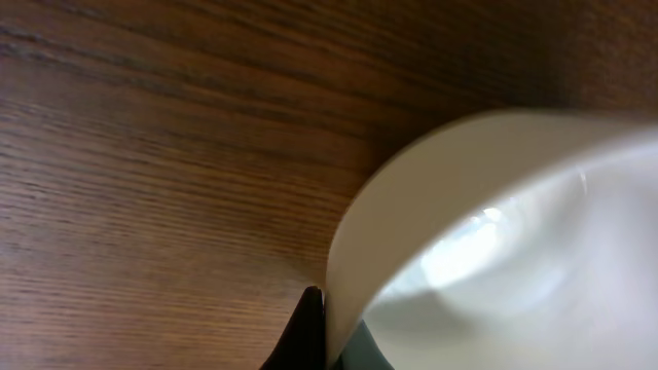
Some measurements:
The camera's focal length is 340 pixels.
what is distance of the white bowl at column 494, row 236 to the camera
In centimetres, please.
Approx. 11.3 centimetres

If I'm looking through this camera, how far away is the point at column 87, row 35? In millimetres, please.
Approx. 71 millimetres

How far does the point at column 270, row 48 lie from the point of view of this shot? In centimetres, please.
Approx. 8.0 centimetres

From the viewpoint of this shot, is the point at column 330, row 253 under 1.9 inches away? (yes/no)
No

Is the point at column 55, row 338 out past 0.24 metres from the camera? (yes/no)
No

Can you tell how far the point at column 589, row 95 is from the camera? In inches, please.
Approx. 4.2 inches

